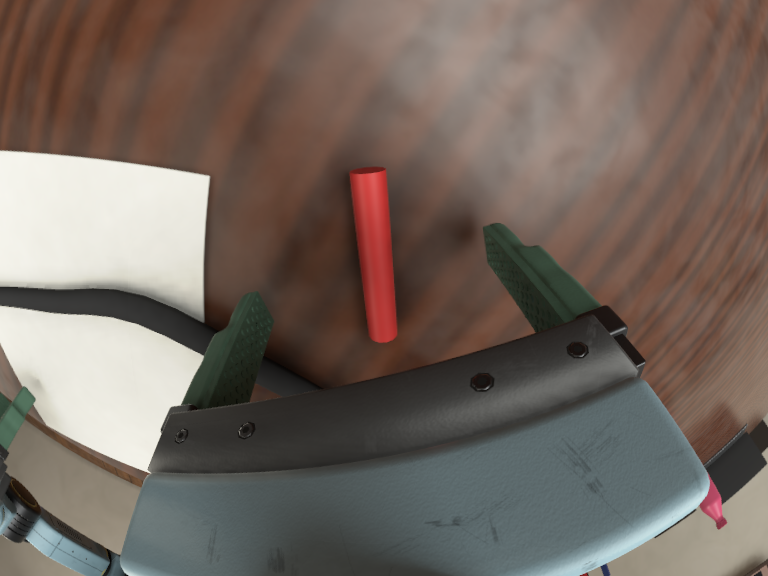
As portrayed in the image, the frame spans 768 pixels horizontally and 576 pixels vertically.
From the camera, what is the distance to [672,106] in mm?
122

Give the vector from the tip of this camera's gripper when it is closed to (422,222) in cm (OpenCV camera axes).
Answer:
(2.5, -2.7, 0.5)

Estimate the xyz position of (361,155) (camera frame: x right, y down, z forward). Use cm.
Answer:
(-1.0, -6.0, 13.8)

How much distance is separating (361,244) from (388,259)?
15 millimetres

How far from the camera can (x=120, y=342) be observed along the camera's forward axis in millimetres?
182

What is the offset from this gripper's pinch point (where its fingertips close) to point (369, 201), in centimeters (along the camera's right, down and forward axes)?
(0.0, -3.1, -1.8)

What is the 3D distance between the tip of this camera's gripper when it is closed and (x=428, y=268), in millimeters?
35

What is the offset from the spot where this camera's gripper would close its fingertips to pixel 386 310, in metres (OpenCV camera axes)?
(0.007, 0.017, 0.012)

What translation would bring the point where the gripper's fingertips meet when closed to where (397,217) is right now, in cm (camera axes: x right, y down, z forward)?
(1.2, -2.9, 0.3)

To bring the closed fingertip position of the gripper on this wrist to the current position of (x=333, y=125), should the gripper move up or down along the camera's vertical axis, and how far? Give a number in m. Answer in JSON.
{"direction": "up", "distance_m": 0.066}

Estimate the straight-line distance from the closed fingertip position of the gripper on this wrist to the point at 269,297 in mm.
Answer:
63

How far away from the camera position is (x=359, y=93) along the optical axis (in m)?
0.124

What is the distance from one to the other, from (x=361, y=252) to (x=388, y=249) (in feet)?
0.041

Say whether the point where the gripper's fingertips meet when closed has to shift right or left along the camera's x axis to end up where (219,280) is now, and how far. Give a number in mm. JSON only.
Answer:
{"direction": "left", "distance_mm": 86}

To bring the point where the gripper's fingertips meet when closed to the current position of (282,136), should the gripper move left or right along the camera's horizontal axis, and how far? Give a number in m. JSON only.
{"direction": "left", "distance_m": 0.040}

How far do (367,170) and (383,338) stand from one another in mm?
87

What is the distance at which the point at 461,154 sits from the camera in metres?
0.141

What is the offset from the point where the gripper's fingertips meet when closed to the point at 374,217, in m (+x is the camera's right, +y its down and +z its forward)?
(0.002, -0.025, -0.014)

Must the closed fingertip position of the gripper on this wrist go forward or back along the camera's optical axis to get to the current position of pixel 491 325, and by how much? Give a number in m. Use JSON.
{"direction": "forward", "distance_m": 0.043}

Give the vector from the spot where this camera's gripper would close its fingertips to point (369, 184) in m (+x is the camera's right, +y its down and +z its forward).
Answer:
(0.000, -0.037, -0.022)
